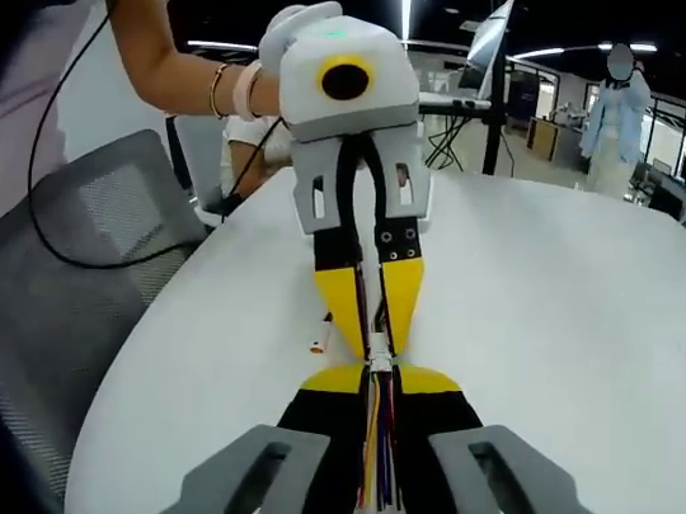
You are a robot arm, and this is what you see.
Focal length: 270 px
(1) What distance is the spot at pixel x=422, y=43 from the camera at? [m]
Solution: 4.021
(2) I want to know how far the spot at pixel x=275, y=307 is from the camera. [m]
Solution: 0.222
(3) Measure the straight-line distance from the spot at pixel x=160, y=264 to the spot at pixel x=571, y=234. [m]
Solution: 0.551
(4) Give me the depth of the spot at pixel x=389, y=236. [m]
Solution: 0.136
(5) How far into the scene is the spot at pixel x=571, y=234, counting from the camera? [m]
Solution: 0.288
